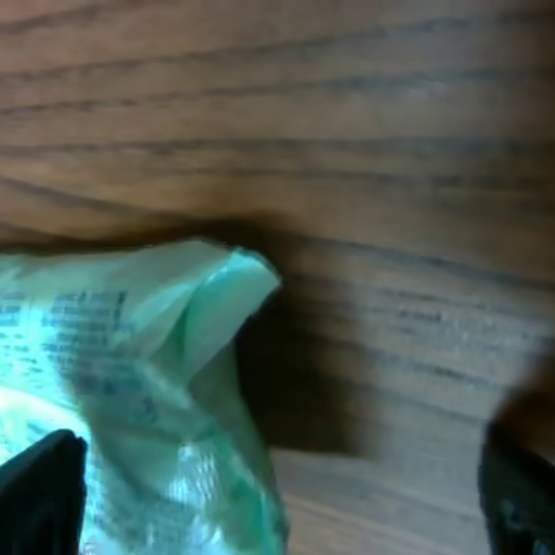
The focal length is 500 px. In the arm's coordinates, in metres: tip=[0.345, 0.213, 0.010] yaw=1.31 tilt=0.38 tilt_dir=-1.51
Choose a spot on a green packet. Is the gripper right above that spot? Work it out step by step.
Green packet: at (76, 341)
Spot straight below the gripper: (322, 400)
Gap right in the picture ~ -0.040 m
Gap up in the picture ~ 0.022 m
Picture right, in the arm's axes = (cos(yaw), sin(yaw)) = (cos(1.31), sin(1.31)) = (0.258, 0.966)
Picture up, in the arm's axes = (-sin(yaw), cos(yaw)) = (-0.966, 0.258)
Move = gap right * picture right + gap up * picture up = -0.040 * (0.258, 0.966) + 0.022 * (-0.966, 0.258) = (-0.032, -0.033) m
Goal = tip + move = (0.345, 0.213) + (-0.032, -0.033) = (0.313, 0.180) m
Length of the move = sqrt((-0.032)**2 + (-0.033)**2) = 0.046 m
Lined up (within 0.02 m)? 0.046 >= 0.02, so no
